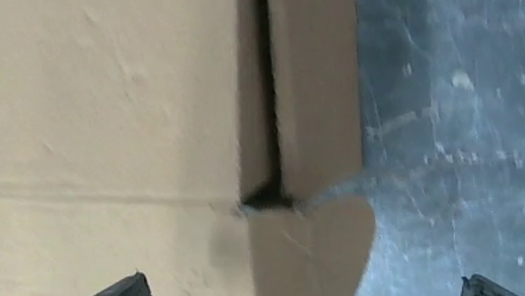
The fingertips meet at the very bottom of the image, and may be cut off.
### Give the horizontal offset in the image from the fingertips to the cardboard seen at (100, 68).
Left 6.6 cm.

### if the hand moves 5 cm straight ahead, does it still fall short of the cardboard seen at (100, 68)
Yes.

